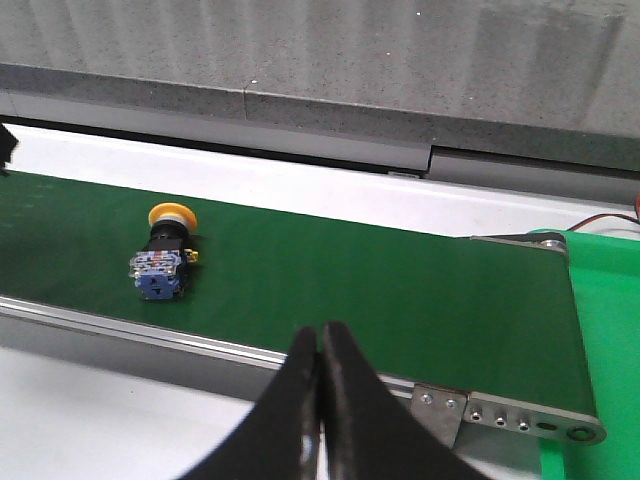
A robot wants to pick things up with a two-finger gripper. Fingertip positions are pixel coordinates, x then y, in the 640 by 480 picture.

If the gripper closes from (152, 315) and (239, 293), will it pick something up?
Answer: No

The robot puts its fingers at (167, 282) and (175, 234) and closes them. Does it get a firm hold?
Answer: No

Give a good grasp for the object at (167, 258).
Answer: [[122, 275], [203, 275]]

